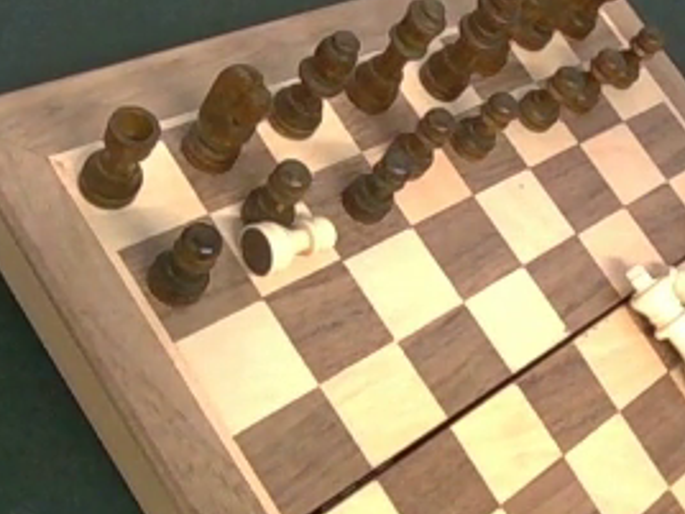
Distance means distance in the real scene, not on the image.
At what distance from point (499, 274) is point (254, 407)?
10.1 cm

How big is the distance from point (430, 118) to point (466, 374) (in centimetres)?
8.1

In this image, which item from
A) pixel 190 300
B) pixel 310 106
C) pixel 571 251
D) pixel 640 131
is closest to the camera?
pixel 190 300

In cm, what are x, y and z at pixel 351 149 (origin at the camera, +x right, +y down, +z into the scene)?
(0.4, -3.5, 33.1)

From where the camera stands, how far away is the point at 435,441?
0.965 feet

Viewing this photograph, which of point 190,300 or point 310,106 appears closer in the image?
point 190,300

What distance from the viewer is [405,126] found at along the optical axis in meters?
0.34

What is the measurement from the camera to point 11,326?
0.934 feet

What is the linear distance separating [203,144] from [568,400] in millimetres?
141

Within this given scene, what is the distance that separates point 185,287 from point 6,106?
7.2 cm

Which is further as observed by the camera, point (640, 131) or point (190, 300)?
point (640, 131)

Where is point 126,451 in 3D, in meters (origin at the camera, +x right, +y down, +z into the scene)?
(-0.056, 0.051, 0.268)

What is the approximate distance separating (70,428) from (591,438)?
15.9 centimetres

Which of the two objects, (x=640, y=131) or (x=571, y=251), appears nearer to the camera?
(x=571, y=251)

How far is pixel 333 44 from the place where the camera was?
294mm

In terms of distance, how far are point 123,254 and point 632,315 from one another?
0.585 ft

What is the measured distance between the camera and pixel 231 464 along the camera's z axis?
266mm

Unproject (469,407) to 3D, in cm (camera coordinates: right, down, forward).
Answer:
(3.9, 4.6, 30.7)

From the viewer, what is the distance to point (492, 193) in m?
0.35

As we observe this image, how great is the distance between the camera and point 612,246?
0.36 metres

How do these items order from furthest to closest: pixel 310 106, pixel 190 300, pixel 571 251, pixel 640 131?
pixel 640 131 → pixel 571 251 → pixel 310 106 → pixel 190 300

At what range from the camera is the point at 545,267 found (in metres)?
0.34

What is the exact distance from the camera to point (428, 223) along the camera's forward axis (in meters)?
0.33
